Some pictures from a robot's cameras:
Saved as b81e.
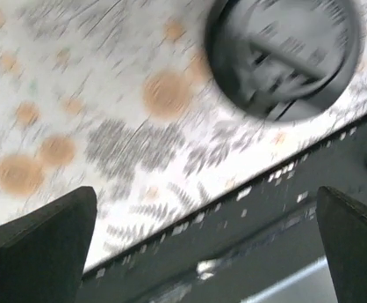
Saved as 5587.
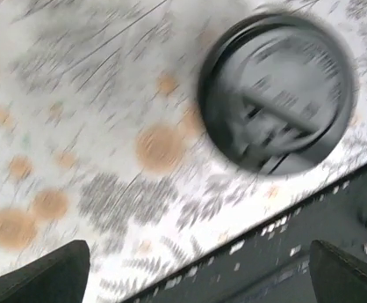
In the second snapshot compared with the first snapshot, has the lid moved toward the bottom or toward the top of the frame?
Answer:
toward the bottom
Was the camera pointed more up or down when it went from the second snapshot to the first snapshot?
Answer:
down
